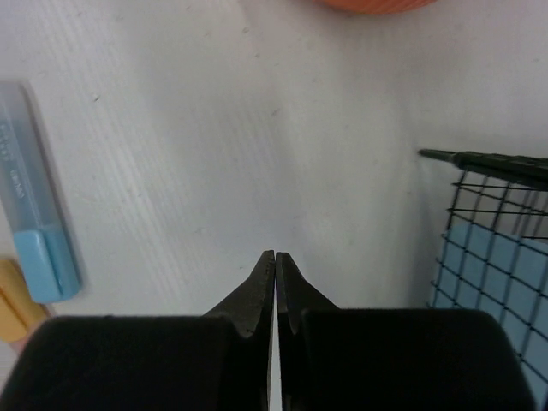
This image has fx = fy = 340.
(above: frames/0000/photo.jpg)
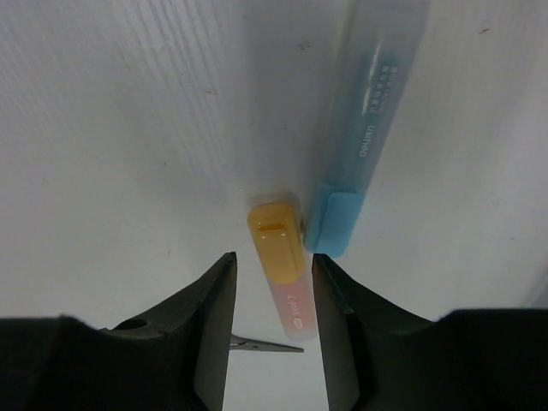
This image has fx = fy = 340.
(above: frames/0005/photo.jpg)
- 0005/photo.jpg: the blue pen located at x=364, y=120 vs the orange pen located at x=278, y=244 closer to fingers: the orange pen
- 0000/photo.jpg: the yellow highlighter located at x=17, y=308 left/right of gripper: left
